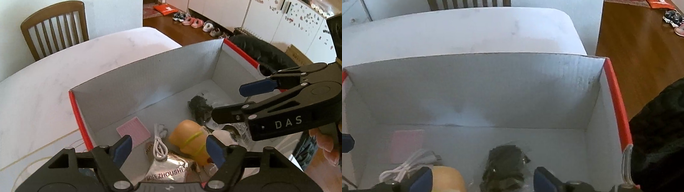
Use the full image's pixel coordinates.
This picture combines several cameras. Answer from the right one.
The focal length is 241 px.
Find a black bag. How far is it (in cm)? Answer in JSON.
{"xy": [504, 169], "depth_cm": 23.2}
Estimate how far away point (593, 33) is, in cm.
118.2
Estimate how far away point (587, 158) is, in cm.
24.7
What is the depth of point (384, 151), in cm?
29.4
